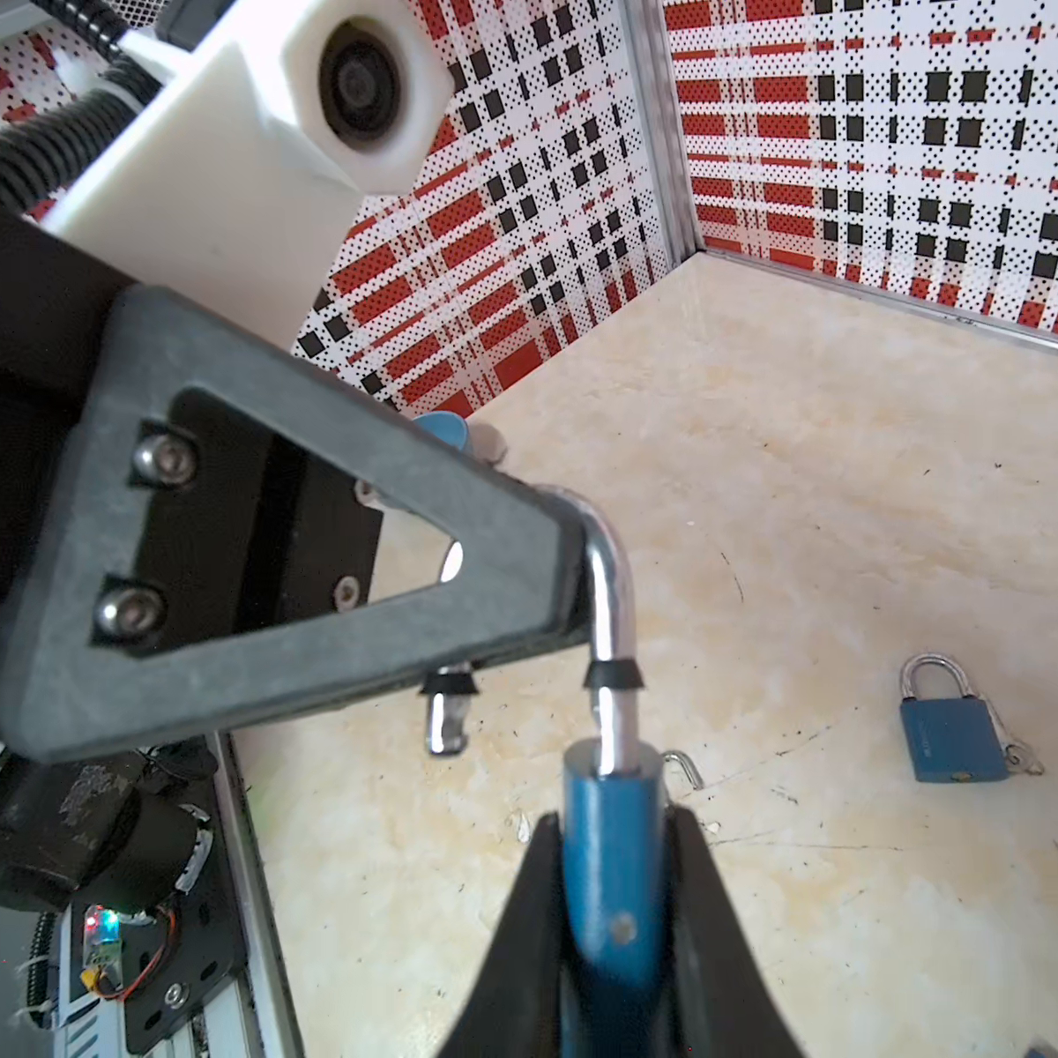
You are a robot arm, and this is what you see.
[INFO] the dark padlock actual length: 2.8 in
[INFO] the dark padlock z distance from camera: 12.6 in
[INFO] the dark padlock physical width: 1.8 in
